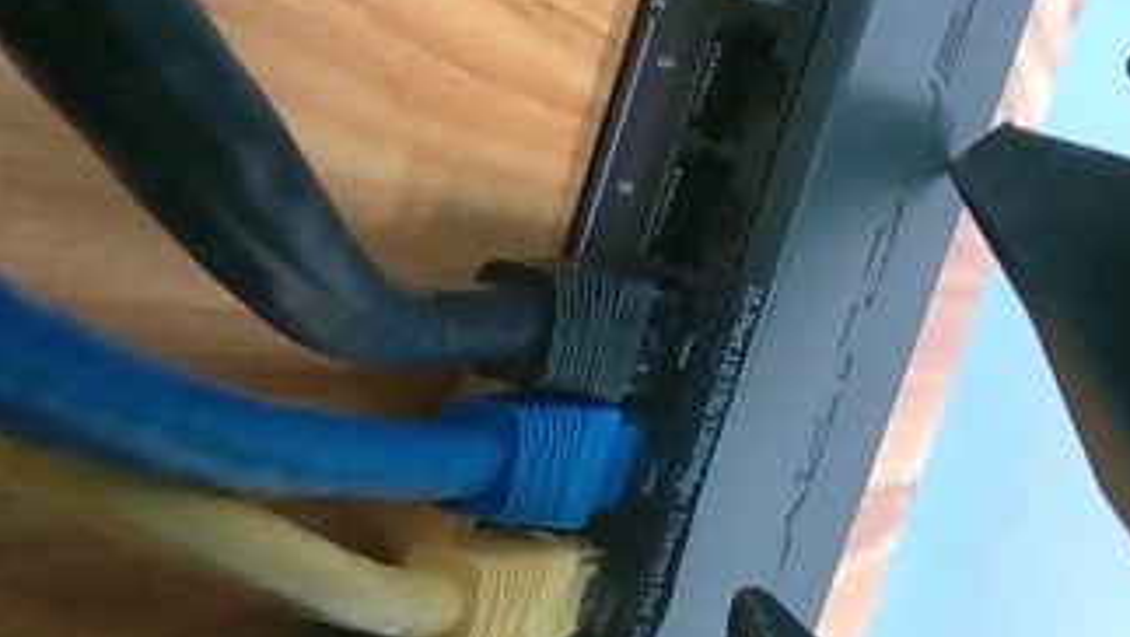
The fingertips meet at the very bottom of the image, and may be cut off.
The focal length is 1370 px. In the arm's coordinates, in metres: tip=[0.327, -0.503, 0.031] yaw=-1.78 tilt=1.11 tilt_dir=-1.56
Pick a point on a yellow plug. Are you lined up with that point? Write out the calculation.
Yellow plug: at (519, 586)
Going straight down, the gripper lands at: (565, 628)
Error right in the picture ≈ -0.009 m
Error up in the picture ≈ 0.015 m
Picture right, in the arm's axes = (cos(yaw), sin(yaw)) = (cos(-1.78), sin(-1.78)) = (-0.208, -0.978)
Picture up, in the arm's axes = (-sin(yaw), cos(yaw)) = (0.978, -0.208)
Move = error right × picture right + error up × picture up = -0.009 × (-0.208, -0.978) + 0.015 × (0.978, -0.208) = (0.017, 0.006) m
Goal = tip + move = (0.327, -0.503) + (0.017, 0.006) = (0.344, -0.497) m
Length of the move = √(0.017² + 0.006²) = 0.018 m
Lined up (within 0.02 m)? 0.018 < 0.02, so yes
